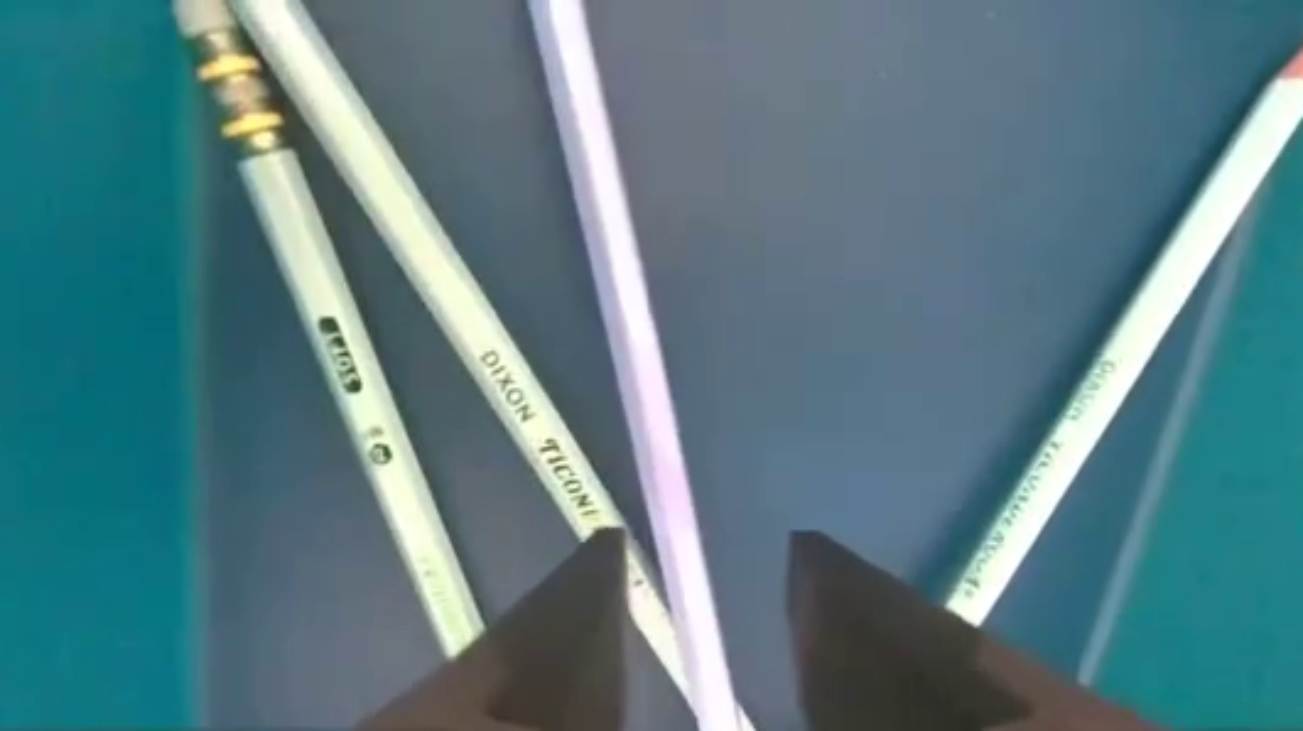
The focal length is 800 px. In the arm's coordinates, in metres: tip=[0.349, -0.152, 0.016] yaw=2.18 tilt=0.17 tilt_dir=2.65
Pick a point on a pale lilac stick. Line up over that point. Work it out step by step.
Pale lilac stick: at (629, 369)
Spot straight below the gripper: (695, 529)
Offset right in the image ~ -0.009 m
Offset up in the image ~ 0.025 m
Image right, in the arm's axes = (cos(yaw), sin(yaw)) = (cos(2.18), sin(2.18)) = (-0.572, 0.820)
Image up, in the arm's axes = (-sin(yaw), cos(yaw)) = (-0.820, -0.572)
Move = offset right * image right + offset up * image up = -0.009 * (-0.572, 0.820) + 0.025 * (-0.820, -0.572) = (-0.015, -0.022) m
Goal = tip + move = (0.349, -0.152) + (-0.015, -0.022) = (0.334, -0.174) m
Distance to move = sqrt((-0.015)**2 + (-0.022)**2) = 0.027 m
Already lined up (within 0.02 m)? 0.027 >= 0.02, so no
